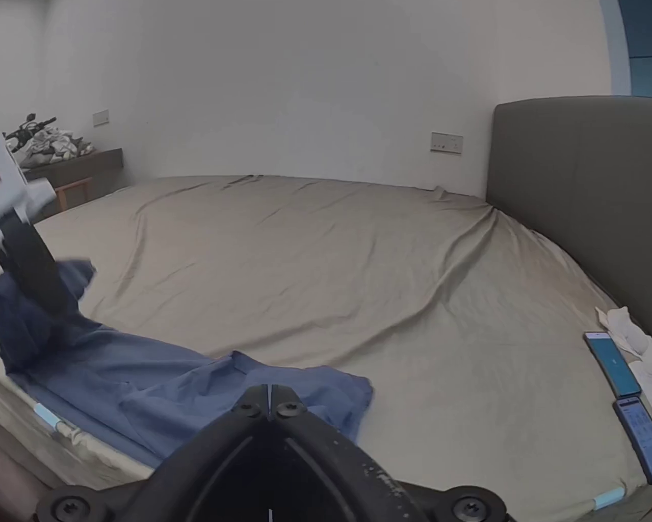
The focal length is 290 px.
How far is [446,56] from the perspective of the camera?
116.7 centimetres

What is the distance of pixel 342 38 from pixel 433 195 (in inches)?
35.73

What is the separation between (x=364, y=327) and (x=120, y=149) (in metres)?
2.00

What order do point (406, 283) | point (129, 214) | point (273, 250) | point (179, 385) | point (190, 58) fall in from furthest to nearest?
point (190, 58) → point (129, 214) → point (273, 250) → point (406, 283) → point (179, 385)

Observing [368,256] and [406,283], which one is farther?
[368,256]

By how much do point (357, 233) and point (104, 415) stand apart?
0.69 metres

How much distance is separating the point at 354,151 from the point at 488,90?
81.6cm

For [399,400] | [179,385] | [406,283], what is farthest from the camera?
[406,283]

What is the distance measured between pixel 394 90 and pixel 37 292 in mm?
1551

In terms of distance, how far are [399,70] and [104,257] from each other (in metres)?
1.49

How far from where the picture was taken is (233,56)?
1.26m

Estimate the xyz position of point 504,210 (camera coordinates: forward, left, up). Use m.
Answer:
(1.187, -0.838, 0.226)

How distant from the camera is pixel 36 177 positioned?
103.7 cm

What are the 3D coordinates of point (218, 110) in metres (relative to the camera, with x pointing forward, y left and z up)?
(1.395, 0.568, 0.848)

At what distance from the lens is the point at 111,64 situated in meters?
1.26

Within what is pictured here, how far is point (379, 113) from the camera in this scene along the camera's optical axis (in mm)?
1343

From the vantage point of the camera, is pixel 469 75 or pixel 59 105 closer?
pixel 469 75

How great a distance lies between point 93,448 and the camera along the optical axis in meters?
0.18

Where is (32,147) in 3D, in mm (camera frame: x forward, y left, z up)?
(1075, 1818, 756)

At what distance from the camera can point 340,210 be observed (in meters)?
0.98

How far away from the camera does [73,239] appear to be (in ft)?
2.18

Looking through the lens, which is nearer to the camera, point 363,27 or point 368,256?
point 368,256

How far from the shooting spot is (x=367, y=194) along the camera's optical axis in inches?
48.84
